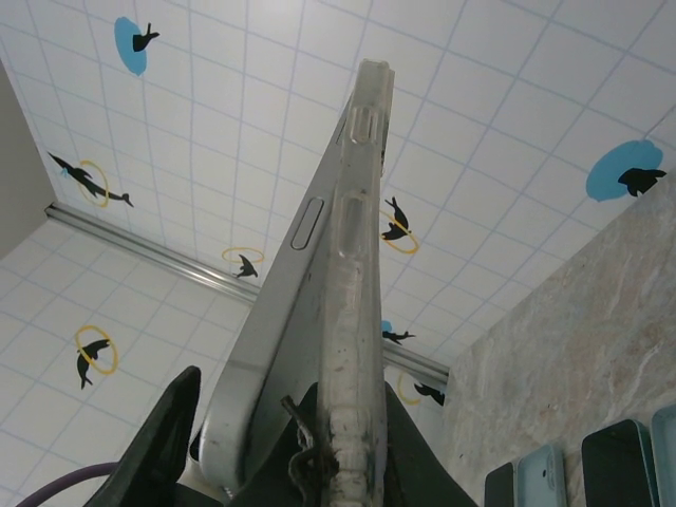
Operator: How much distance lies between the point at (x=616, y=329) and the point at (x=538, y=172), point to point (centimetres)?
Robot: Roughly 20.6 cm
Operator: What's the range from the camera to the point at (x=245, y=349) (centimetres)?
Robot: Roughly 9.3 cm
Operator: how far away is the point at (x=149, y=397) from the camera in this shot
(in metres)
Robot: Roughly 0.757 m
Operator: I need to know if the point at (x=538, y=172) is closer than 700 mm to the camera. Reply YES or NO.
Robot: YES
